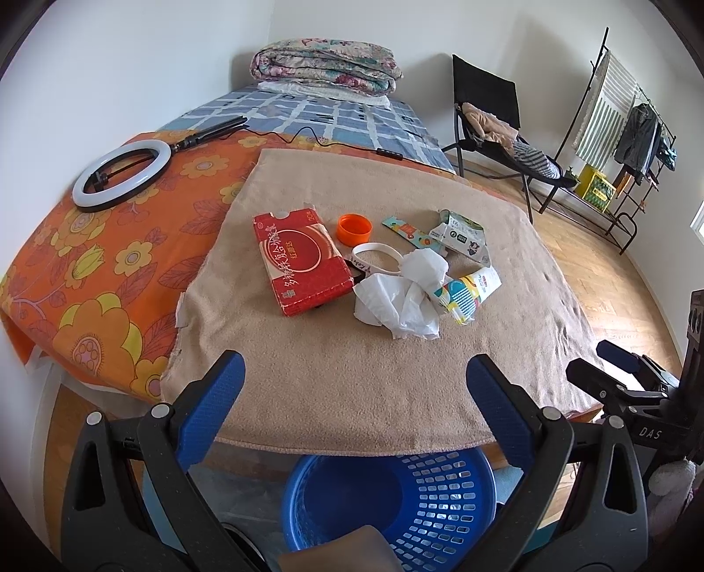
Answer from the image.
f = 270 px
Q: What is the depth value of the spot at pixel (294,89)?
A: I'd estimate 107.2 cm.
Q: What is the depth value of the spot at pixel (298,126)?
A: I'd estimate 74.1 cm.
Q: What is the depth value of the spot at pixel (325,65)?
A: I'd estimate 100.6 cm.
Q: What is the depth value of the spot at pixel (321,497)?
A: I'd estimate 37.6 cm.
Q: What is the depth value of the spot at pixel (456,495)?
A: I'd estimate 27.2 cm.
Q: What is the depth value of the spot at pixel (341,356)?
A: I'd estimate 25.9 cm.
